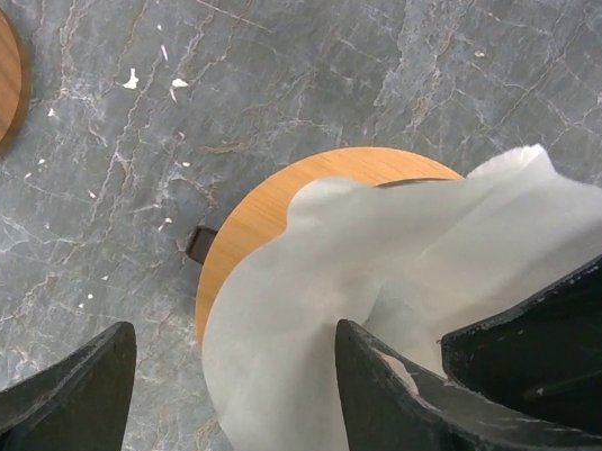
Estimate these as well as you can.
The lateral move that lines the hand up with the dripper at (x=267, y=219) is 1 cm to the right.
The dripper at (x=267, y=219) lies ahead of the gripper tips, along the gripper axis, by 4 cm.
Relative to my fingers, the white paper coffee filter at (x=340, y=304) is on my right.
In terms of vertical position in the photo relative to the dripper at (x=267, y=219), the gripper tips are further down.
